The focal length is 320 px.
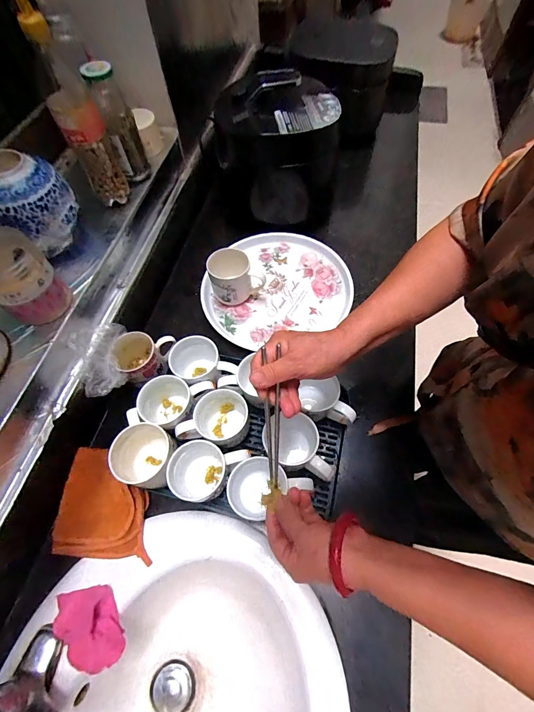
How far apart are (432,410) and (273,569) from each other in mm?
312

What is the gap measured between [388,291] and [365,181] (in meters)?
0.751

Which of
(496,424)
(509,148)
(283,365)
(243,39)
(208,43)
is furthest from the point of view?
(509,148)

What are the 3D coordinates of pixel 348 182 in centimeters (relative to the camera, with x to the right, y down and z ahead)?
(21.2, -45.3, 84.2)

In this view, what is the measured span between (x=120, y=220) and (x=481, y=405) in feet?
1.991

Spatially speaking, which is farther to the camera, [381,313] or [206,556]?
[206,556]

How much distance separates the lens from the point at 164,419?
1.782 ft

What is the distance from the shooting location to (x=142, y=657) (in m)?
0.506

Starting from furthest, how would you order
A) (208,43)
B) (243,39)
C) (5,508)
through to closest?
1. (243,39)
2. (208,43)
3. (5,508)

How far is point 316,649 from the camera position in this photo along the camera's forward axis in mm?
418

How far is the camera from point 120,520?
477 mm

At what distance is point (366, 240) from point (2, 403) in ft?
2.441

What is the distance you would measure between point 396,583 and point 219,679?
1.300 feet

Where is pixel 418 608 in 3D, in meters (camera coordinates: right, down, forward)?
(0.134, 0.223, 0.284)

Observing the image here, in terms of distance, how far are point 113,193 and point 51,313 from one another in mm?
245

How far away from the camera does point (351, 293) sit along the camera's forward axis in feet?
2.223

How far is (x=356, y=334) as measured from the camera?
0.355 meters

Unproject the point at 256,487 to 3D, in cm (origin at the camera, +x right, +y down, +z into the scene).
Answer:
(-1.5, 19.9, 48.5)

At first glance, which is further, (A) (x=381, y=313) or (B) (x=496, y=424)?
(A) (x=381, y=313)

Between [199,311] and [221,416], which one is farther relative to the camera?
[199,311]

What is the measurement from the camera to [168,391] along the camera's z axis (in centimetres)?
56.0

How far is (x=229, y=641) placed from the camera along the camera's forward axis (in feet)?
1.643

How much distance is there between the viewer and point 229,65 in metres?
1.146
